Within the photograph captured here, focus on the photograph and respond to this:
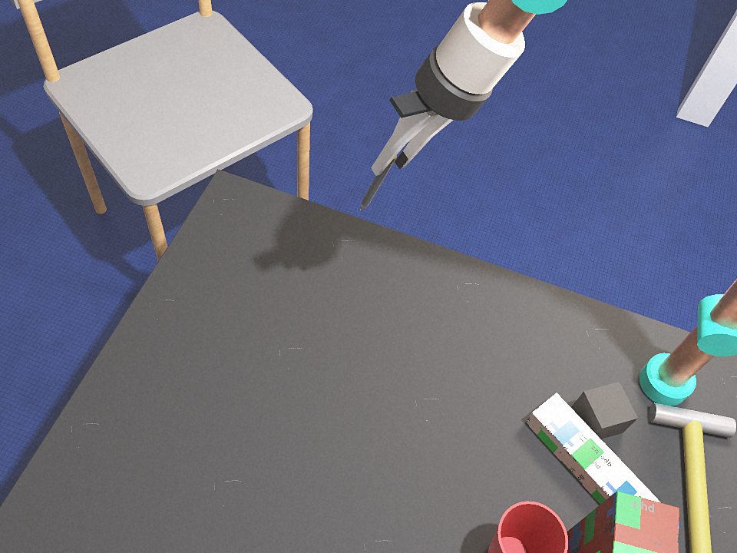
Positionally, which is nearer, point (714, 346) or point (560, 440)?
point (714, 346)

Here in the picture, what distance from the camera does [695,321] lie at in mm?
1928

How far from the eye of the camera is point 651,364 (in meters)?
1.045

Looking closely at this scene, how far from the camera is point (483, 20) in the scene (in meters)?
0.660

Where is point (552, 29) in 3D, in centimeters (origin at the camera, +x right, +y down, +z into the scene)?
(62.3, -83.6, 251.5)

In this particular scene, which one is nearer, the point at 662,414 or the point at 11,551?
the point at 11,551

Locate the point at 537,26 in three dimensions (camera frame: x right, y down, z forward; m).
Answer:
(0.574, -0.847, 2.517)

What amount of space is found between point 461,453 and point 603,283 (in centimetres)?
112.1

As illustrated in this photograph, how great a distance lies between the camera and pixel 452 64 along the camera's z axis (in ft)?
2.246

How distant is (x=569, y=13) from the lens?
2.569 metres

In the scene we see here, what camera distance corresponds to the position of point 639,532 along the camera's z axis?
29.68 inches

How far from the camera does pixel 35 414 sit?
165.5 centimetres

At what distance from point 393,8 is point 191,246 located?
5.452 ft

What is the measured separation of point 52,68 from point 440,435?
113.6 centimetres

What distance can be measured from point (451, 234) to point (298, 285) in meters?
0.973

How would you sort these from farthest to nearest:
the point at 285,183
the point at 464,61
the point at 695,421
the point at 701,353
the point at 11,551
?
the point at 285,183, the point at 695,421, the point at 701,353, the point at 11,551, the point at 464,61

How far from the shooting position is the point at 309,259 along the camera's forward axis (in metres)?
1.136
